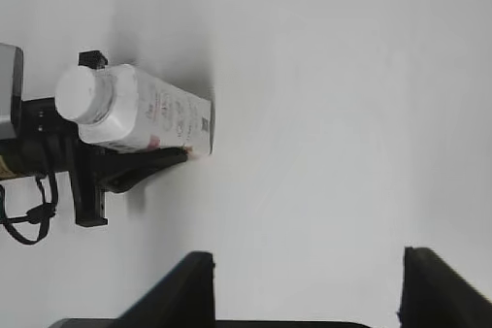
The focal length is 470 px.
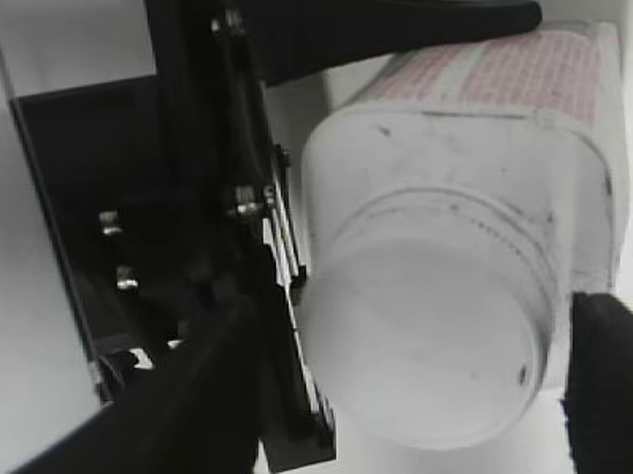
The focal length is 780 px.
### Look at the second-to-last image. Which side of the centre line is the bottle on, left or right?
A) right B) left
B

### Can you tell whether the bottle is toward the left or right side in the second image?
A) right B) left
A

